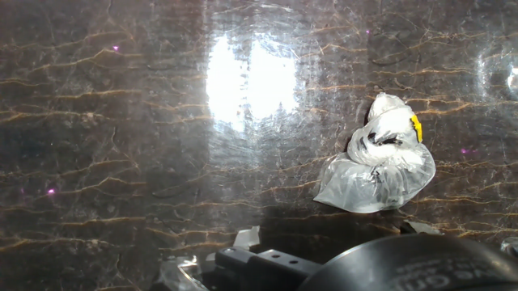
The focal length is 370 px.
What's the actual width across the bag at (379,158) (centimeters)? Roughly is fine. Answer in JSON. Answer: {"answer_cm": 12}
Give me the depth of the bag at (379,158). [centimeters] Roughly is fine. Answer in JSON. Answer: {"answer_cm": 36}
